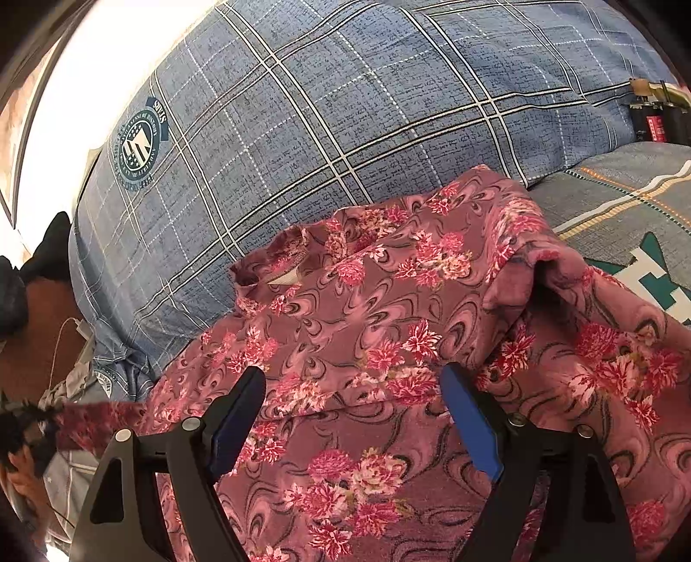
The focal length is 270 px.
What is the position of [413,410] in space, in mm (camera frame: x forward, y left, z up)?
(111, -30, -53)

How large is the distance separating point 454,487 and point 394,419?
0.152 ft

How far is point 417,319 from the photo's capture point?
149 millimetres

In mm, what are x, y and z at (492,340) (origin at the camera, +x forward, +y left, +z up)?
(102, -63, -19)

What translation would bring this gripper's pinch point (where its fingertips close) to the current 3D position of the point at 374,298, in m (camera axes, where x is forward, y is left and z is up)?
(0.064, -0.018, 0.034)

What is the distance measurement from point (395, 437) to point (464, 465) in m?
0.036

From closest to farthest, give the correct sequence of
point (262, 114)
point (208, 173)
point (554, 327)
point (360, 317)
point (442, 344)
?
point (554, 327), point (442, 344), point (360, 317), point (262, 114), point (208, 173)

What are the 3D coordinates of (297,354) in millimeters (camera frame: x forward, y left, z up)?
(200, 39, -46)

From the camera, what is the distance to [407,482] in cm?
8.5

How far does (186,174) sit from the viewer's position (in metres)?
0.268

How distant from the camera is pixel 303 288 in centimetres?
25.2

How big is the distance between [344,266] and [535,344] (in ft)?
0.567

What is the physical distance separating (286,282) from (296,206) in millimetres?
79

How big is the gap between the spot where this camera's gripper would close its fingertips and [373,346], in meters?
0.034

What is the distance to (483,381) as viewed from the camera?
0.100 metres

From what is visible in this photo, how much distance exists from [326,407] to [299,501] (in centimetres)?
5.7

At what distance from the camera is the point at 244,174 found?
25.5 centimetres

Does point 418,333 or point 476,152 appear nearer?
point 418,333

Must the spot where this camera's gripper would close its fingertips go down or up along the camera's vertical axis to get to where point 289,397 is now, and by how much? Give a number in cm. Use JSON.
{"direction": "down", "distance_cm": 3.1}

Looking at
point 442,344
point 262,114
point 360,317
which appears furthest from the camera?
point 262,114

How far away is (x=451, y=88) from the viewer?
17.2 cm

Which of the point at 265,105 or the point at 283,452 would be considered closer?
the point at 283,452

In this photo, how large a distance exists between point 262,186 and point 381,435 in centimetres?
25.6

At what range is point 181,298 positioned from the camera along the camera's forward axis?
0.345 m

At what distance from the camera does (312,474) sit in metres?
0.112

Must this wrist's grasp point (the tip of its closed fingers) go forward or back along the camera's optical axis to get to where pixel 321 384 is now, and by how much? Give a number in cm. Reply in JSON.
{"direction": "forward", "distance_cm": 3.2}

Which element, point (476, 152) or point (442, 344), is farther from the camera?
point (476, 152)
